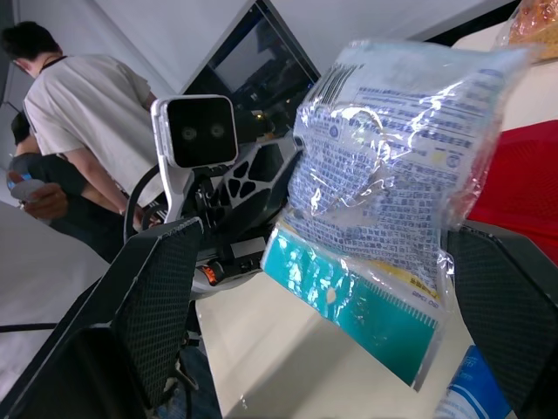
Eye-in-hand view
**Question:** In this picture, how far from the camera is the plastic packet at (392,156)? Answer in centimeters.
**Answer:** 9.5 centimeters

**Question:** pixel (156,351) further from lens than pixel (47,133)
**Answer:** No

**Question:** Work out how far pixel (372,219) is from the camera's viewpoint. Answer in centimeters.
**Answer:** 10.5 centimeters

**Question:** Need the farther of pixel (153,262) and pixel (250,183) from the camera.
**Answer:** Pixel (250,183)

